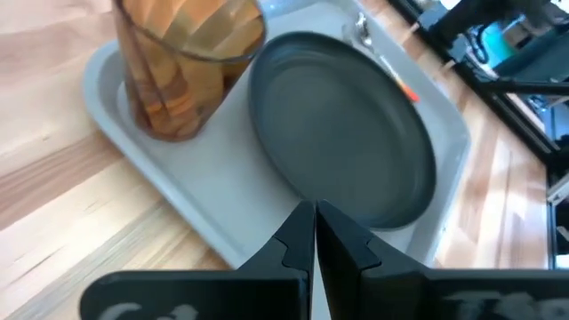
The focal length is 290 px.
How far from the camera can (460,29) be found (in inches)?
22.40

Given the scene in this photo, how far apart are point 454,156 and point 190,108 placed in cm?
40.2

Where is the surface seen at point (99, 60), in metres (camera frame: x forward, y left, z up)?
(0.233, 0.154, 0.084)

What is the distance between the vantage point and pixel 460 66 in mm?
601

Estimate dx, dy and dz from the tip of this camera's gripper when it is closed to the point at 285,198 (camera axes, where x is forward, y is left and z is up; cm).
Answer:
(16.6, 1.1, -1.5)

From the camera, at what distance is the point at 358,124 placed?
37.0cm

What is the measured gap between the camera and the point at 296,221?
0.085m

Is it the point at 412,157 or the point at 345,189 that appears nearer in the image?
the point at 345,189

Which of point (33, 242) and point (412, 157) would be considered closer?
point (33, 242)

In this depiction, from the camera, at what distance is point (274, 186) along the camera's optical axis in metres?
0.276

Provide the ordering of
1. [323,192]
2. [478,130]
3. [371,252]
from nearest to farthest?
[371,252], [323,192], [478,130]

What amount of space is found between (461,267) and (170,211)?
34.6cm

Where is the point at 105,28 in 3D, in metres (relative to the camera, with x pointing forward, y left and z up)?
(0.264, 0.168, 0.125)

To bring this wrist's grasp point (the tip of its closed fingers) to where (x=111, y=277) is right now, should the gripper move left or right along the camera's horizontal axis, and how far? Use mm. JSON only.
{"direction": "left", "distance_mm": 32}

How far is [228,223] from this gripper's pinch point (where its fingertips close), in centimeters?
14.5

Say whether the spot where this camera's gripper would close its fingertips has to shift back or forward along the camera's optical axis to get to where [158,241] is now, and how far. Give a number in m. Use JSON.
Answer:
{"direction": "forward", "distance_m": 0.100}

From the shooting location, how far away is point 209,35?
216mm

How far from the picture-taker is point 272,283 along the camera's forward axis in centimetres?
3.5

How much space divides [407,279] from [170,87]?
0.175 m

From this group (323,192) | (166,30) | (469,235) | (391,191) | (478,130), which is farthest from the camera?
(478,130)

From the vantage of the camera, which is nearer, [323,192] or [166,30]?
[166,30]

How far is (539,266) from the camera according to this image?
438 millimetres

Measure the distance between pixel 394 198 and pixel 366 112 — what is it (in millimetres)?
125

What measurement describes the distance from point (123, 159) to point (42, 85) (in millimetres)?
82

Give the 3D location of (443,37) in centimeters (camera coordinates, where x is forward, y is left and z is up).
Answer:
(59.1, -32.3, 26.0)

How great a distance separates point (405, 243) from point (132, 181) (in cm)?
28.2

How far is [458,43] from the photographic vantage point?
604 mm
